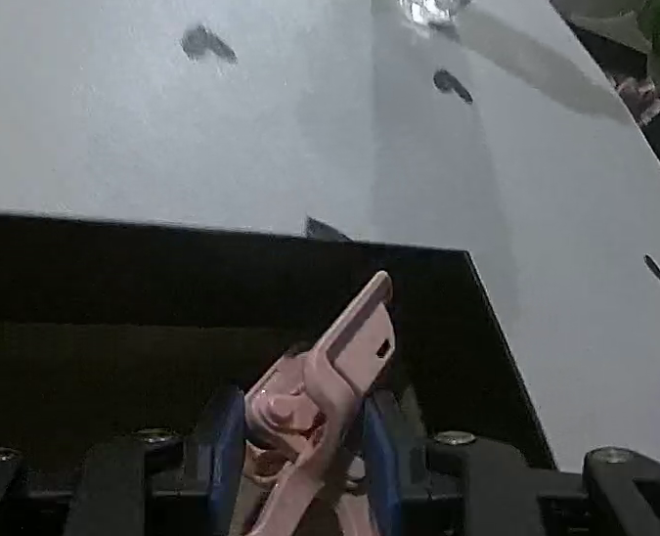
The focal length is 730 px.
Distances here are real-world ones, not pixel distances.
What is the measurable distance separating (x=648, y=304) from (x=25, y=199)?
32.4cm

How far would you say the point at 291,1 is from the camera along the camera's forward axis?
0.378 meters

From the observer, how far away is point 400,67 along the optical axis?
0.395m

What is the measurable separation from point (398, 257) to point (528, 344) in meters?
0.138

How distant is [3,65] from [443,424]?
205 mm

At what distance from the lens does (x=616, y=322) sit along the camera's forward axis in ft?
1.178

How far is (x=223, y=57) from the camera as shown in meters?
0.322

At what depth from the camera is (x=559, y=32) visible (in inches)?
21.97

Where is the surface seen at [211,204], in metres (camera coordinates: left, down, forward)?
(0.043, -0.023, 0.266)

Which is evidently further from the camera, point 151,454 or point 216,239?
point 216,239

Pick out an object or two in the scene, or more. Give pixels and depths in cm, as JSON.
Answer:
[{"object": "black box", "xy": [73, 295], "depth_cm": 16.8}]

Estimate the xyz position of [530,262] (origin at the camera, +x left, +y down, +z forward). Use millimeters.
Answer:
(-97, -2, 347)

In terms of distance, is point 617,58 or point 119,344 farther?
point 617,58

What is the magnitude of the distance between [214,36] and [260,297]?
180mm

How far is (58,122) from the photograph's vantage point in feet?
0.823

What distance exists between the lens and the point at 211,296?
0.609ft

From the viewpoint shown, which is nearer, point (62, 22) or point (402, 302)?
point (402, 302)

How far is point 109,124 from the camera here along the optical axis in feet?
0.863
